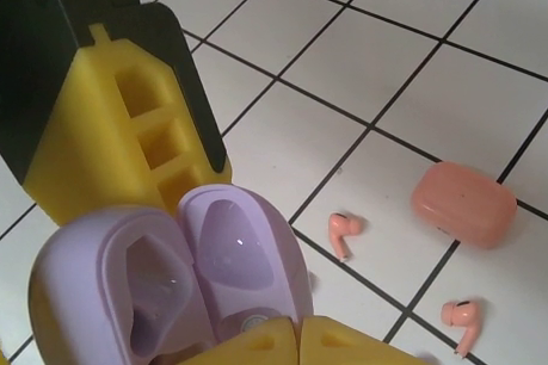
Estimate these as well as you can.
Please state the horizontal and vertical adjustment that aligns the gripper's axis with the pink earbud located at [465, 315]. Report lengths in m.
right by 0.097 metres, down by 0.118 metres
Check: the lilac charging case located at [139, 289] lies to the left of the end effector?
yes
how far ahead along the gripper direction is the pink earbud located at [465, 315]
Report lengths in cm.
around 13.3 centimetres
